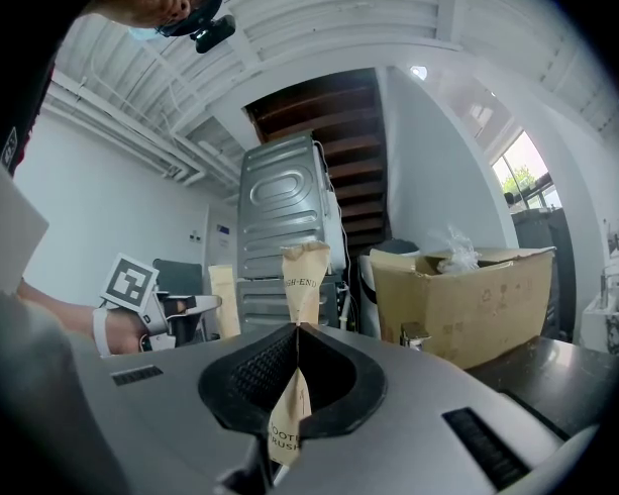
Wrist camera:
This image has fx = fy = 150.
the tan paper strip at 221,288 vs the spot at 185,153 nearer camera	tan paper strip at 221,288
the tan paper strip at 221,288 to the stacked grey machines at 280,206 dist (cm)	53.5
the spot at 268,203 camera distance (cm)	74.5
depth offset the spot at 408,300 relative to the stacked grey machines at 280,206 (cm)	-38.8
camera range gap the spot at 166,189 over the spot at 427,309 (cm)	113.0
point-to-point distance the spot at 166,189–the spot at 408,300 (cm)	247.3
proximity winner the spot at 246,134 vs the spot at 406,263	spot at 406,263
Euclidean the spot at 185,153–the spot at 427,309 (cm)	227.3
